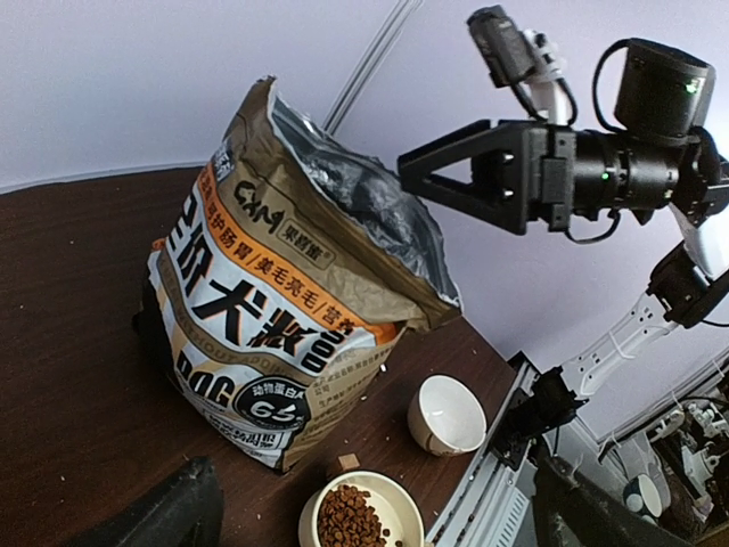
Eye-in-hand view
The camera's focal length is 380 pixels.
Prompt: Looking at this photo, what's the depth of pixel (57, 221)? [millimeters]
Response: about 403 millimeters

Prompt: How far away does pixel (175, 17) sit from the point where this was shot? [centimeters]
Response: about 42.2 centimeters

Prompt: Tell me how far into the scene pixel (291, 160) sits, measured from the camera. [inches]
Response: about 8.0 inches

